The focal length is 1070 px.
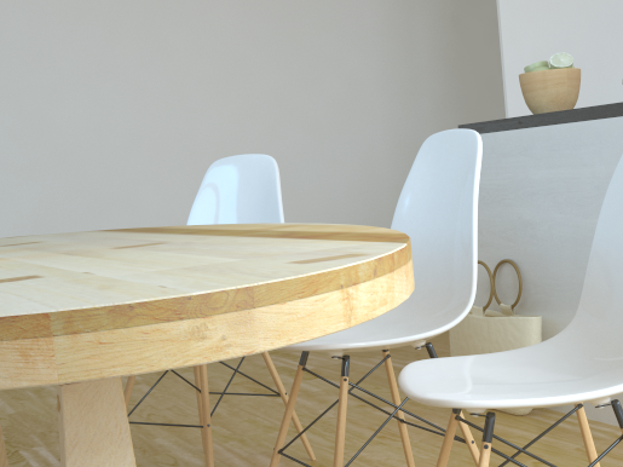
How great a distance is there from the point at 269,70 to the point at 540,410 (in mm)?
2989

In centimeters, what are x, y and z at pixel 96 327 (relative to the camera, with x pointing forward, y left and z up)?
(99, 19, -8)

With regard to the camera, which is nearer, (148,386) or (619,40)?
(148,386)

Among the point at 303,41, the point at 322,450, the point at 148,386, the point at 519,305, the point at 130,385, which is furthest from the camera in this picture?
the point at 303,41

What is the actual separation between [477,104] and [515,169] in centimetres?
303

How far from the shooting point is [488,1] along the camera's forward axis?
21.0 ft

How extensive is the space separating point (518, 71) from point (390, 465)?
2471 mm

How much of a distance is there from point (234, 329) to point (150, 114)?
15.3 feet

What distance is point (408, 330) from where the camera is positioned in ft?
7.94

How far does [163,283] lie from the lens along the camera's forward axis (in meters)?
1.13

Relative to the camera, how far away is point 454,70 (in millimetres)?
6316

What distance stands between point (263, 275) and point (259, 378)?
3429 millimetres

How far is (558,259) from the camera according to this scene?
3.28 meters

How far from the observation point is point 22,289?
1229mm

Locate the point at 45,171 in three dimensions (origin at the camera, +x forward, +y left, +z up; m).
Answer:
(5.36, 1.28, 0.30)

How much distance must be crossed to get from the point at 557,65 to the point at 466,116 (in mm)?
2971

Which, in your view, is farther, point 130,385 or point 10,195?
point 10,195

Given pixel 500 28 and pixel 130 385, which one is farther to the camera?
pixel 500 28

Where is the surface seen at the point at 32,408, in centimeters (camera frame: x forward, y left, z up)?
(437, 110, -69)

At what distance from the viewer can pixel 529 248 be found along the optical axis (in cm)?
341

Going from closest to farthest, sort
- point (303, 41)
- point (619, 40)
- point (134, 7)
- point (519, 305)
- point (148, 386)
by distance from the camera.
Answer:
1. point (519, 305)
2. point (148, 386)
3. point (619, 40)
4. point (134, 7)
5. point (303, 41)

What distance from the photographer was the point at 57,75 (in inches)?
212

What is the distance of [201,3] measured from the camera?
18.6 ft
